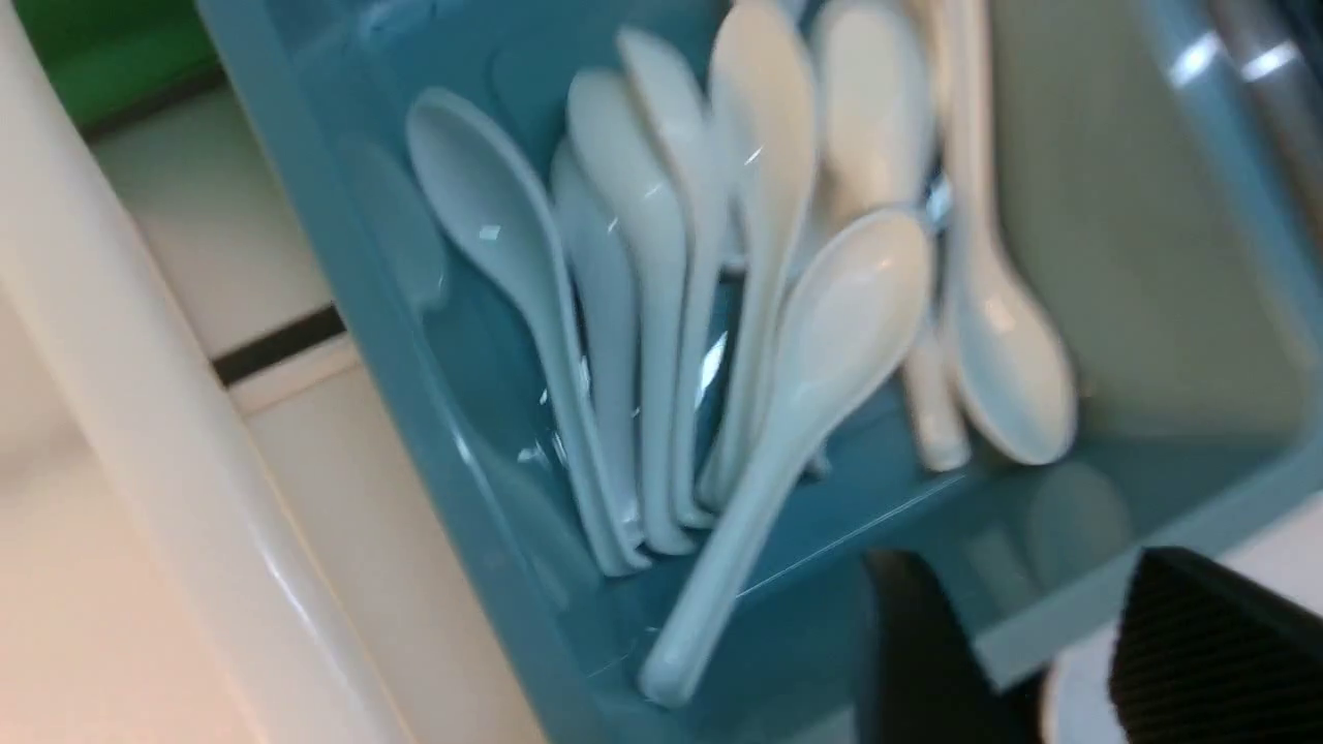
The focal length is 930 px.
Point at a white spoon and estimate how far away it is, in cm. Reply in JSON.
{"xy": [828, 341], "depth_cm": 27.5}
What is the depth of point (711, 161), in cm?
27.2
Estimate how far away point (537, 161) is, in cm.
29.3
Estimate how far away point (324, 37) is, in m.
0.251
